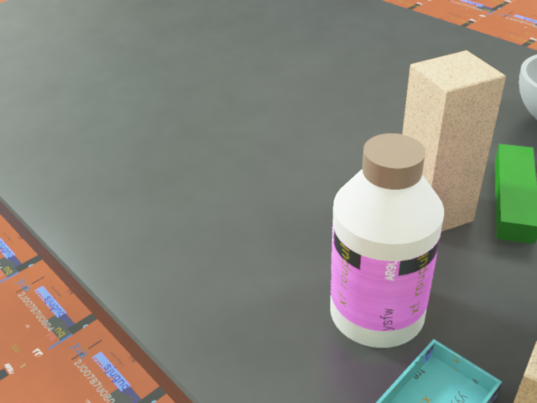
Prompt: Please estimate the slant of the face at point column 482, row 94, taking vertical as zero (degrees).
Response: 0

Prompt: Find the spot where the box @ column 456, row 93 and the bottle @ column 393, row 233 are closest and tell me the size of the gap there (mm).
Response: 45

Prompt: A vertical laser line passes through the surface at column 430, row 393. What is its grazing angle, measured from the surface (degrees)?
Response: 90

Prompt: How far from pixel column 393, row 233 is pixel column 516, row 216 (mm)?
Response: 154

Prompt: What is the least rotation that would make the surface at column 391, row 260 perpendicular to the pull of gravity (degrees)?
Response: 89

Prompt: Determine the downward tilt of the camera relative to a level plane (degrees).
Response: 39

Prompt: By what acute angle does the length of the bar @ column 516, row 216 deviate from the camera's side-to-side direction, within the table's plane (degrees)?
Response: 75

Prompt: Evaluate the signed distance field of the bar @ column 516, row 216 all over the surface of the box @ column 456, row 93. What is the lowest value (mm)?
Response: 15

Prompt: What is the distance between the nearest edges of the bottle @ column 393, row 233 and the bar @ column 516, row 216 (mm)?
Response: 79

